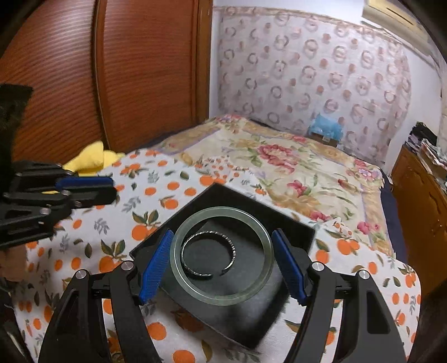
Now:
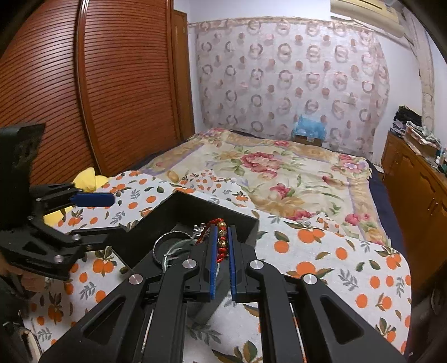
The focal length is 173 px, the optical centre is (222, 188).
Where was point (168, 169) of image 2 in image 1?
[181, 150]
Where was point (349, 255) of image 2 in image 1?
[378, 270]
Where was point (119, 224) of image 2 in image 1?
[133, 213]
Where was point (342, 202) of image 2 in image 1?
[355, 208]
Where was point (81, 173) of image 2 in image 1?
[88, 147]
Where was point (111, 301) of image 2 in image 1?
on the gripper
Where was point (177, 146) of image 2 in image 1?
[192, 128]
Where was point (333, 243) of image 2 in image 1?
[366, 257]
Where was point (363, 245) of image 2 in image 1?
[390, 260]
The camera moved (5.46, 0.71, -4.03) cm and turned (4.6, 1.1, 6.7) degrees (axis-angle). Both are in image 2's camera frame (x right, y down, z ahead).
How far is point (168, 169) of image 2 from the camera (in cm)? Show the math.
Match in image 1: (181, 150)
Lens distortion: small
With the camera's turn undone = (181, 150) rotated by (-4.6, -1.1, -6.7) degrees = (175, 169)
Parallax in x = 175 - 168 = 7 px, too small to triangulate
Estimated depth ~ 89.9 cm
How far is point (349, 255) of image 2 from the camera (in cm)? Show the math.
Match in image 1: (378, 270)
Lens distortion: too large to triangulate
Estimated depth ~ 18.5 cm
